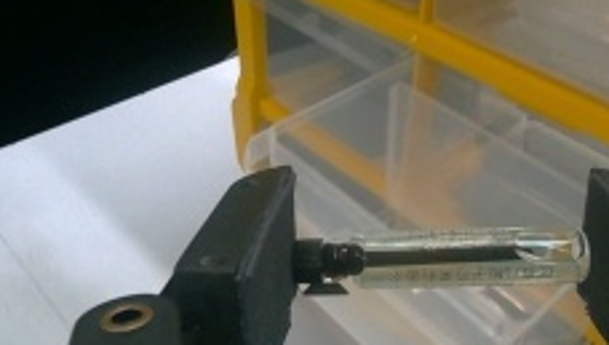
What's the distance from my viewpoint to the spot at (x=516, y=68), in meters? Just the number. 0.215
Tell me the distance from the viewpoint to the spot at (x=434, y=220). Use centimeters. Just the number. 28.3
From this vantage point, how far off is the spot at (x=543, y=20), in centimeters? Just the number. 20.3
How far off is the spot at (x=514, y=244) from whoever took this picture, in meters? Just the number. 0.083
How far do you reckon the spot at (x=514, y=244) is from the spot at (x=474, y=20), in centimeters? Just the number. 16.3
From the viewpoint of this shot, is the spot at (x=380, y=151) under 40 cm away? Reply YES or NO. YES.
